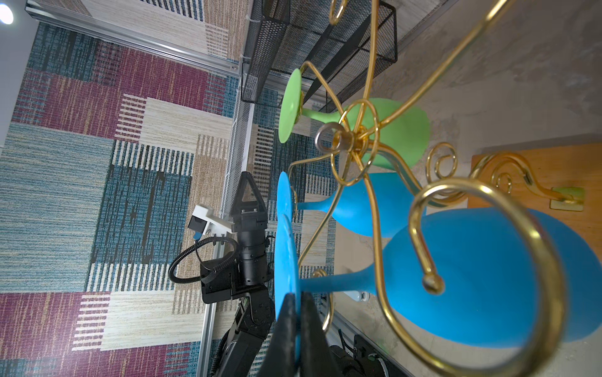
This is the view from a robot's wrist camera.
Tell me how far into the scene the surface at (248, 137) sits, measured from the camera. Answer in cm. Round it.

68 cm

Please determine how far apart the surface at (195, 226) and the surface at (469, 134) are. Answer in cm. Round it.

53 cm

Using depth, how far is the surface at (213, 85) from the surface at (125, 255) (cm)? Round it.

56 cm

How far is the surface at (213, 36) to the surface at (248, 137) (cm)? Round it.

28 cm

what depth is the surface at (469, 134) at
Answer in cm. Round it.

38 cm

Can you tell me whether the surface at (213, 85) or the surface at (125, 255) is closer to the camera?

The surface at (125, 255)

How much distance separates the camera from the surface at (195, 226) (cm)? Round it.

40 cm

